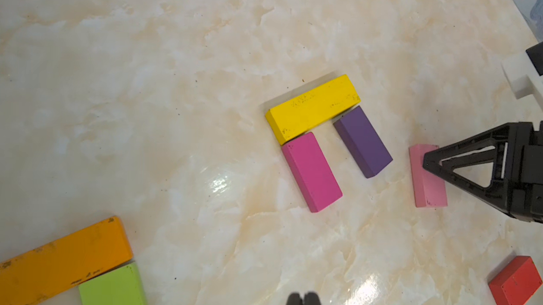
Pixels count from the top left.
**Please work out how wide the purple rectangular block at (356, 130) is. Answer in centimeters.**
3 cm

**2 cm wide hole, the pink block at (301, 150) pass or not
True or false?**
False

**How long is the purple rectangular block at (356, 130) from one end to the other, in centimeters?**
6 cm

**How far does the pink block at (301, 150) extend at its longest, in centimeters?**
6 cm

